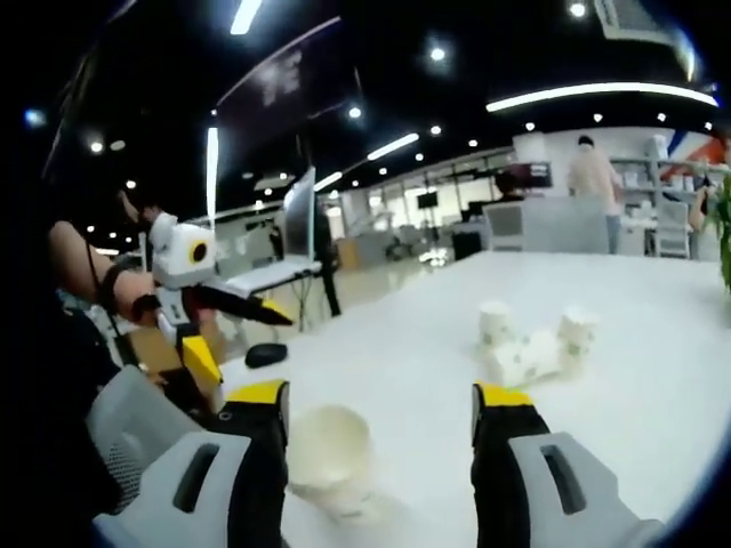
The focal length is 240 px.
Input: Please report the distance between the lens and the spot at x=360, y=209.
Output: 17.6 ft
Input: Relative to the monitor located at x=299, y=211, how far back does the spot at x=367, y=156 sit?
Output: 13.6 ft
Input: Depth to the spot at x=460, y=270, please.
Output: 2.9 ft
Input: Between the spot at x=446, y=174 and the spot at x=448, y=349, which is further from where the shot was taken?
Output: the spot at x=446, y=174
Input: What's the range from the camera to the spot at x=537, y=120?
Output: 10.5 ft
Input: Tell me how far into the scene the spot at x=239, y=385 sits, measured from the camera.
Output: 1.2 ft
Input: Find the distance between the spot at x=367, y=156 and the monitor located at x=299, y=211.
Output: 15.8 ft
